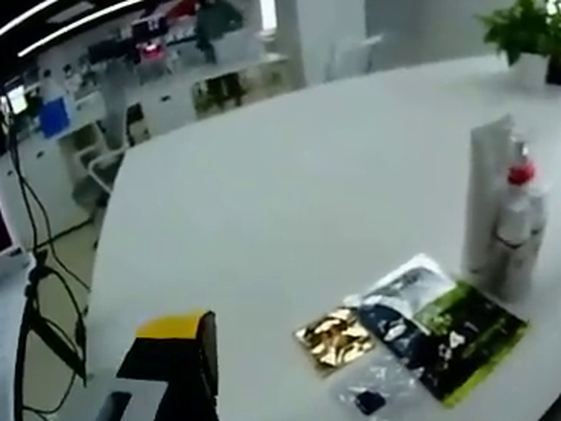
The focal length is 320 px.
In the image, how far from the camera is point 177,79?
2.525 meters

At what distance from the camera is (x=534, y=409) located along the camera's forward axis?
0.552ft

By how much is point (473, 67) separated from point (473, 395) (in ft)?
4.546

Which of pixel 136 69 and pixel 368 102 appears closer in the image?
pixel 368 102

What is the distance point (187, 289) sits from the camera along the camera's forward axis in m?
0.420

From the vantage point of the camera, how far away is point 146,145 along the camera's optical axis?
1039 mm

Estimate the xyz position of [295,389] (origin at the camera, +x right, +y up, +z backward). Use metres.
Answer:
(0.002, -0.167, -0.270)

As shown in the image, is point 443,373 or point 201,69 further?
point 201,69

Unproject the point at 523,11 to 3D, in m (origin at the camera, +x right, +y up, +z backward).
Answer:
(0.759, 0.673, -0.686)

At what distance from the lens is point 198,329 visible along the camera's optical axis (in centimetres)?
10.5

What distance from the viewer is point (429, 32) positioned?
2.408 meters

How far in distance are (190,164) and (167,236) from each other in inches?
11.35

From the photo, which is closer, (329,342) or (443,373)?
(443,373)

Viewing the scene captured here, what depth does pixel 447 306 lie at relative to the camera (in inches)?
11.33

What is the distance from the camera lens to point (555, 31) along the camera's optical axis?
2.025 ft

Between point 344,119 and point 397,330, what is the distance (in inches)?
25.41

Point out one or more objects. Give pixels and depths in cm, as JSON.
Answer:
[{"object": "pump bottle", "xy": [519, 221], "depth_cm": 21.5}, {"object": "white table", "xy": [266, 198], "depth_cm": 56.6}]

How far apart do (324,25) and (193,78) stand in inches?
47.04
